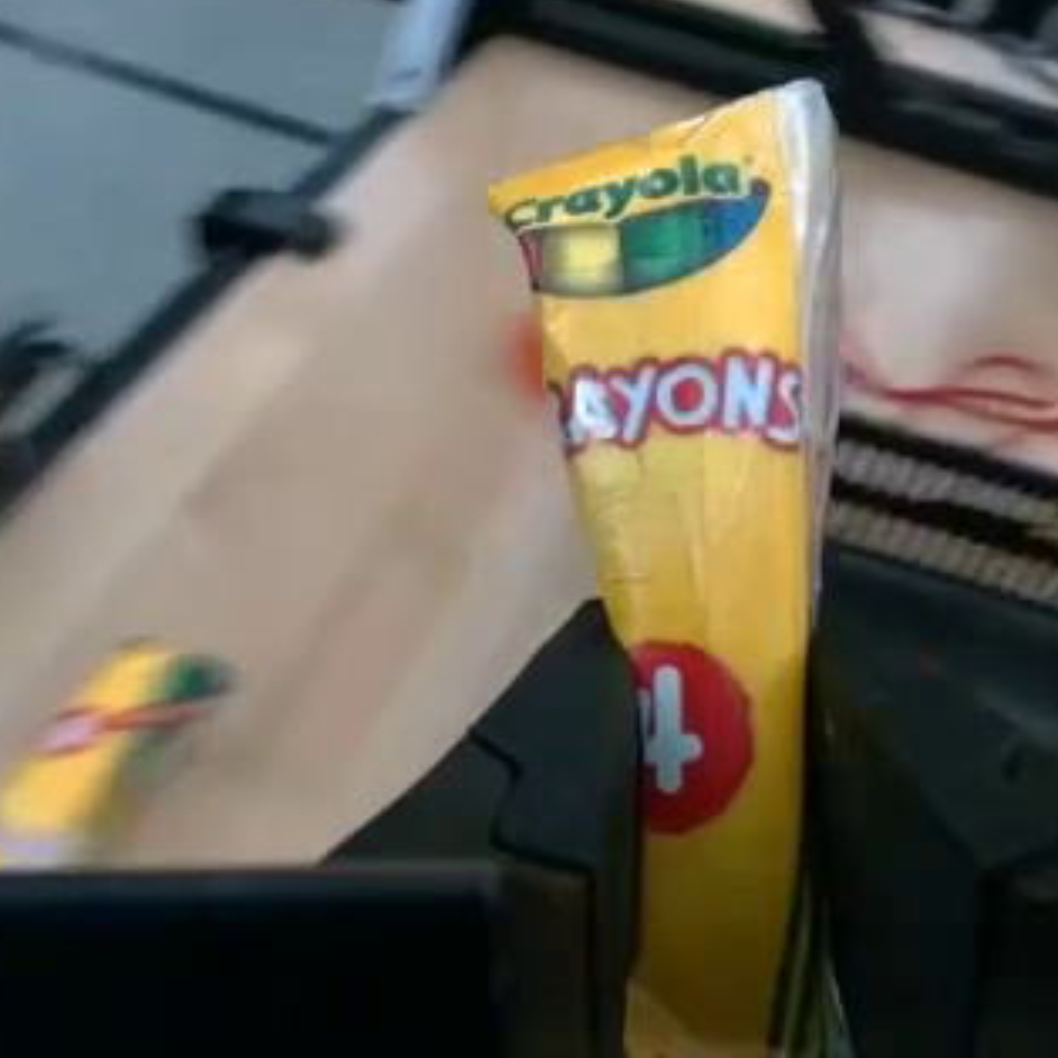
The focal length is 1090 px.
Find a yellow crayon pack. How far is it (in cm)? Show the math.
Pixel: (99, 759)
Edges: (45, 733), (136, 803)
Size in the image = √((136 - 45)² + (803 - 733)²) = 115 px
Actual size ≈ 2.8 cm
Depth = focal length × actual size / size in the image = 1090 × 2.8 / 115 = 26.5 cm
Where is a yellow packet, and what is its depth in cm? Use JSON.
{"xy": [675, 227], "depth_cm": 10.2}
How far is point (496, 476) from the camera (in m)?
0.39
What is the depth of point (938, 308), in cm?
50.3
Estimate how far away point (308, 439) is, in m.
0.39
